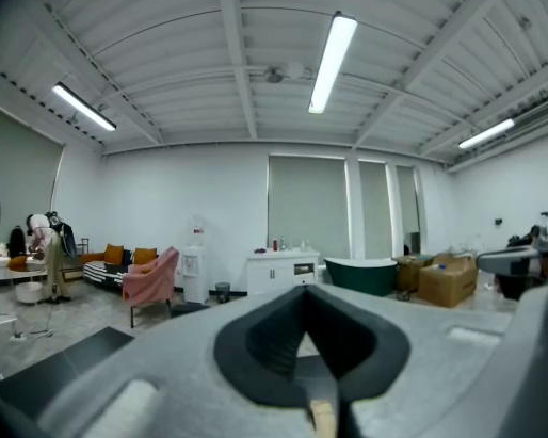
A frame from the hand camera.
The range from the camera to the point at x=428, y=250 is 2.50 m.
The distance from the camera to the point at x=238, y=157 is 2.79 m.
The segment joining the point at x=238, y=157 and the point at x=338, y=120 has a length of 1.84 m.
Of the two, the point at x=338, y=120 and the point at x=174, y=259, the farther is the point at x=338, y=120.
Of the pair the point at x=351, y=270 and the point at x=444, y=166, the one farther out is the point at x=444, y=166.
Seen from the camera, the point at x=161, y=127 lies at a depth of 2.36 m.
